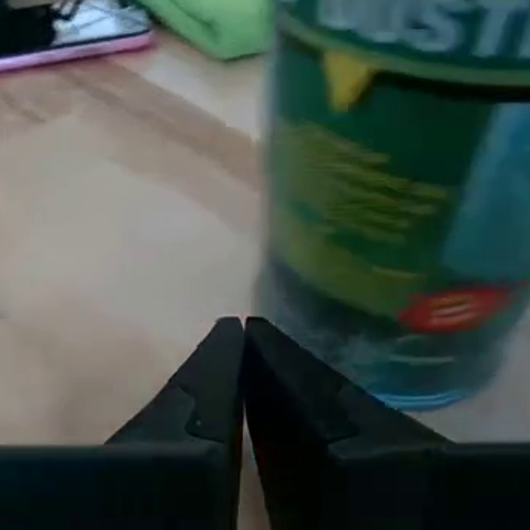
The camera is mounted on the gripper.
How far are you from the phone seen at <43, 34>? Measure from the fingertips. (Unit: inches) 9.5
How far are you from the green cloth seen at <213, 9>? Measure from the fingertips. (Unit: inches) 8.2
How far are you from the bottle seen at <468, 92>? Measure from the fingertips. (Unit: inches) 2.6
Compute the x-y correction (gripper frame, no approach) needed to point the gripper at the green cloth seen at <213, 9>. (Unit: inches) left 0.1, up 3.4
